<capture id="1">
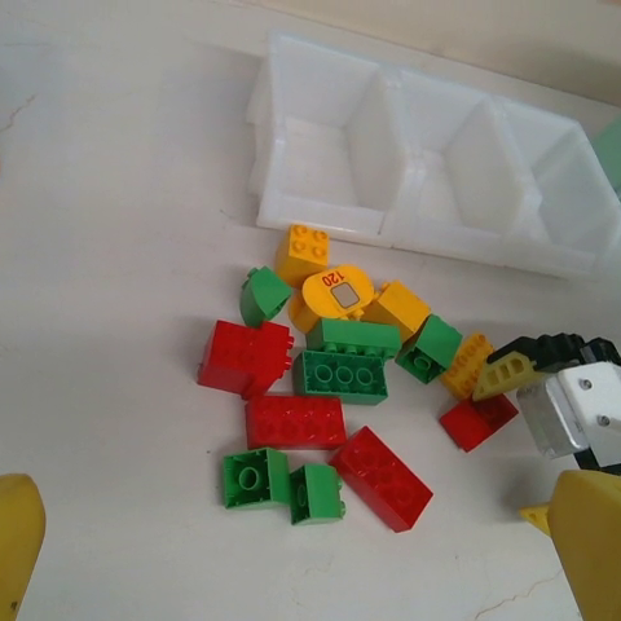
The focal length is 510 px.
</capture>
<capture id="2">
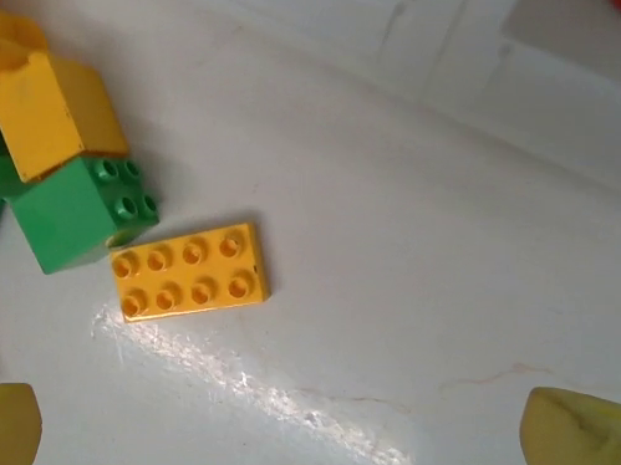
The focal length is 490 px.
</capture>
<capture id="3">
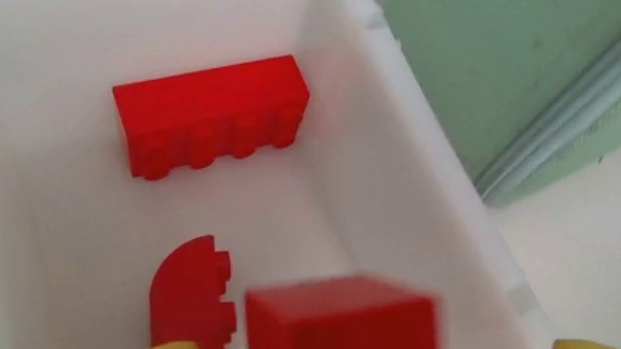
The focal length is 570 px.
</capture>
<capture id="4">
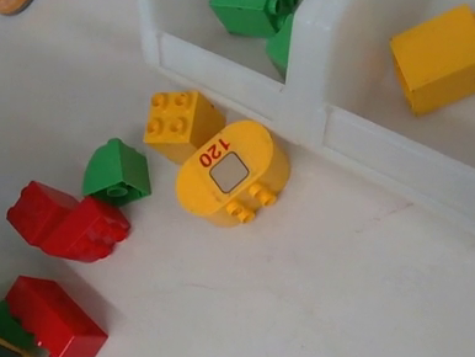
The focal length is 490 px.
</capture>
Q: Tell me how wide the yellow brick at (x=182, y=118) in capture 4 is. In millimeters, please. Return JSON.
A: {"estimate_mm": 41}
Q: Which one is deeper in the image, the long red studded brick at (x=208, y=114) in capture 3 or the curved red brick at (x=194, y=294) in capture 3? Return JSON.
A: {"estimate": "long red studded brick"}
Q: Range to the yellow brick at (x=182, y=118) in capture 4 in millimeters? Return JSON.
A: {"estimate_mm": 274}
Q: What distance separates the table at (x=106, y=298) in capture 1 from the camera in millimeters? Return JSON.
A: {"estimate_mm": 351}
